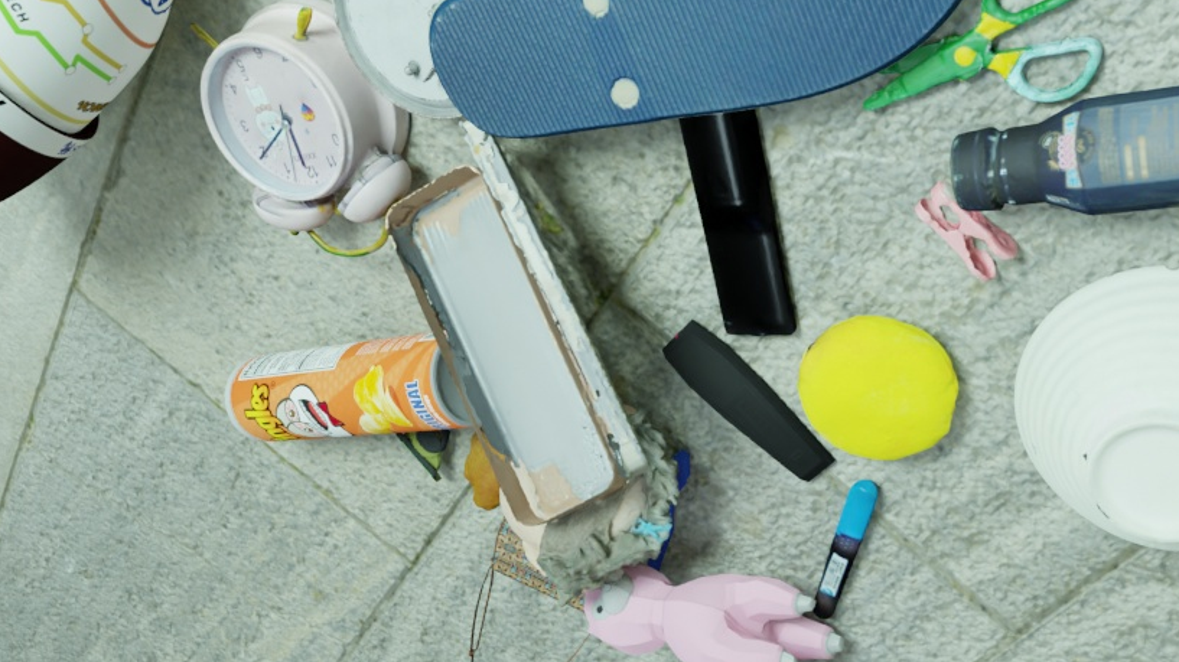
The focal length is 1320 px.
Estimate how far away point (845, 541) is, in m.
0.84
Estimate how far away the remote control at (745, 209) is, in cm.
74.8
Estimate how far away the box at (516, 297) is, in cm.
75.6
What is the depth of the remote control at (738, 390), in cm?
81.6
